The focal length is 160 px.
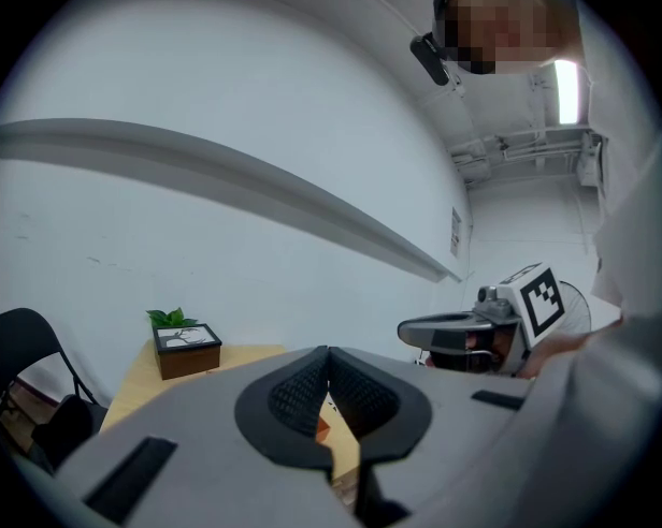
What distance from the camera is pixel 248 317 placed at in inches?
26.29

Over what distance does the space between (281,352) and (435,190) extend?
1871 millimetres

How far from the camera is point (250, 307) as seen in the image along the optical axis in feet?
2.20

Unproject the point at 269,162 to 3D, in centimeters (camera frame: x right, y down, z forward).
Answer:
(-22.4, -37.4, 51.7)

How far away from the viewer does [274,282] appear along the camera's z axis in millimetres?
724

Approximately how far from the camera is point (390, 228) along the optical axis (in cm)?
93.2

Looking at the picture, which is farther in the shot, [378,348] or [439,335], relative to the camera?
[378,348]

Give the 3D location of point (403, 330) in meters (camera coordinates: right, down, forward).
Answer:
(0.088, 0.080, 0.179)

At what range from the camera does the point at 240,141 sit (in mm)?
449

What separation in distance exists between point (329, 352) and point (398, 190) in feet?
3.72

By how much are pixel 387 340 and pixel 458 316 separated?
49.53 inches

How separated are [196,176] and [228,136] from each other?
0.732 ft

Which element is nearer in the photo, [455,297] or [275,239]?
[275,239]

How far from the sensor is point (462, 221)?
2.03m

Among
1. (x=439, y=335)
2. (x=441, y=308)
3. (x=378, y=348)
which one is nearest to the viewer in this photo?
(x=439, y=335)

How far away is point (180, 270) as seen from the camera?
1.648 ft

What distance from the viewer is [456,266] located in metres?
1.82

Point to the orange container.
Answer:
[321,431]
